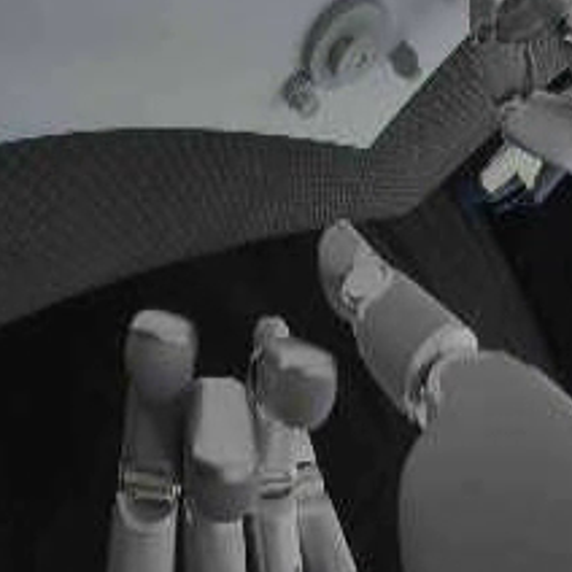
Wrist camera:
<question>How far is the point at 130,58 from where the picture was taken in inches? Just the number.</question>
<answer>6</answer>
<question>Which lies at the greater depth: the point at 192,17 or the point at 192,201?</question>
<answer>point at 192,201</answer>
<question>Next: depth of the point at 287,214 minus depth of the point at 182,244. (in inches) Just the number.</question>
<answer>4</answer>
